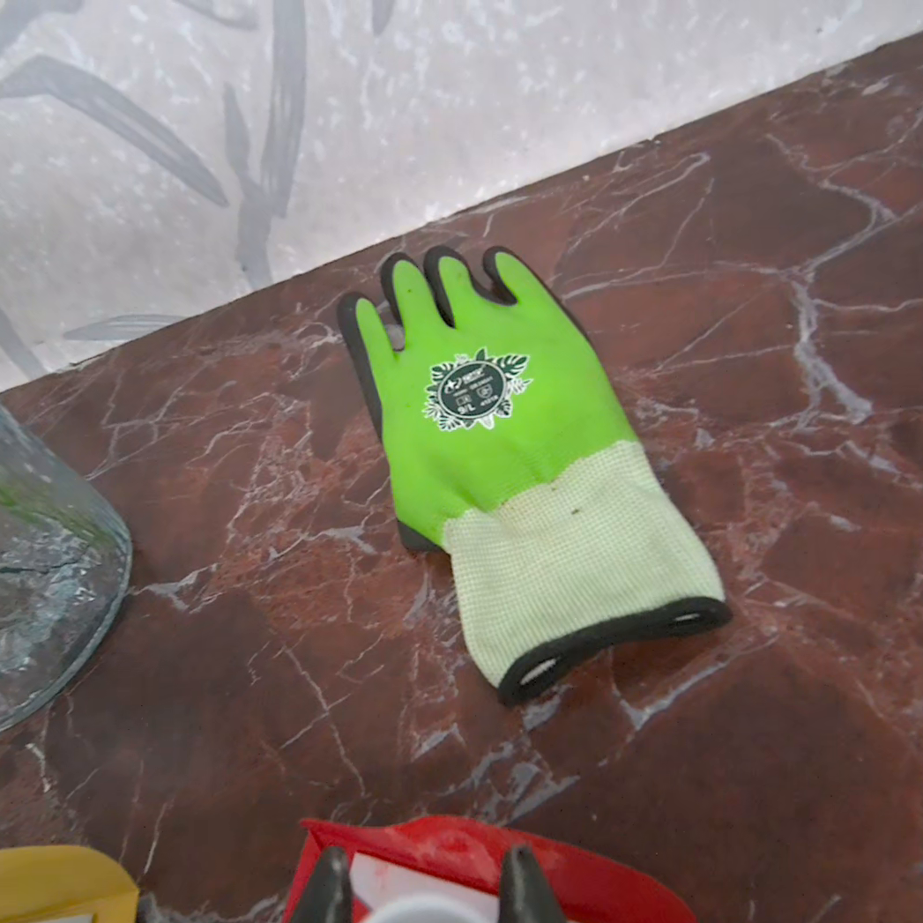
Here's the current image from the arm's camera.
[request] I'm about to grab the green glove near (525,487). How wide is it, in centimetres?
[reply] about 9.3 cm
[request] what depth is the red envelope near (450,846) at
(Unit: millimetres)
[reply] about 143 mm
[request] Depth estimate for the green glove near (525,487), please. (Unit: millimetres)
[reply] about 223 mm
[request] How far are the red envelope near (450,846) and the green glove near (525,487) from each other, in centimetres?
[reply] about 12.2 cm
